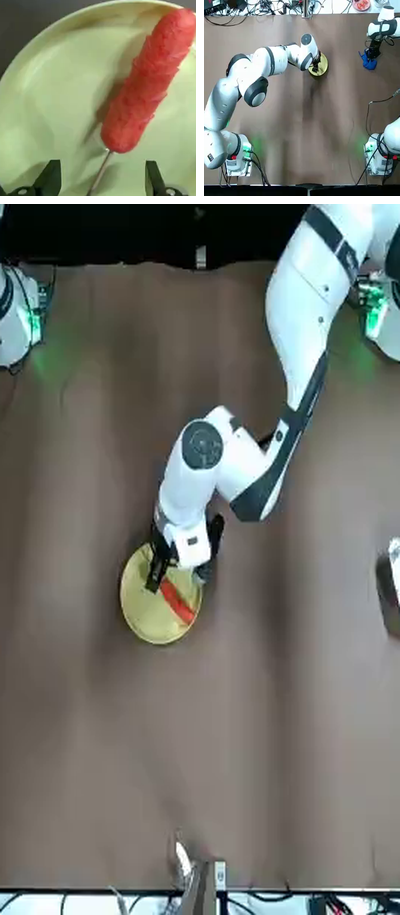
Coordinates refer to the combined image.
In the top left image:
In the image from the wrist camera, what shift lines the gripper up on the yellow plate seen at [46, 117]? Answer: left 37 mm; up 39 mm
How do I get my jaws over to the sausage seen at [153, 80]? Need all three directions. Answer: right 29 mm; up 64 mm; back 27 mm
